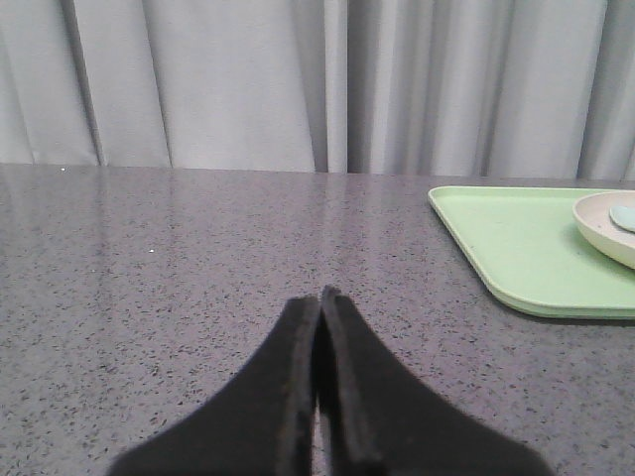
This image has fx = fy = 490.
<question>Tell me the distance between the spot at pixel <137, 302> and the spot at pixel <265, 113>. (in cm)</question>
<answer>Just about 36.9cm.</answer>
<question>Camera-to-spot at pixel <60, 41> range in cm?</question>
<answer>60.0cm.</answer>
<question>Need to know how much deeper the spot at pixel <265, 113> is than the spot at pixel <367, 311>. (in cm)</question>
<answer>Something like 32.0cm.</answer>
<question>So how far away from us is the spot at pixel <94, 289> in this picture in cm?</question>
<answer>Approximately 34.0cm.</answer>
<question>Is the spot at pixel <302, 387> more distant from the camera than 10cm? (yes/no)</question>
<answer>No.</answer>
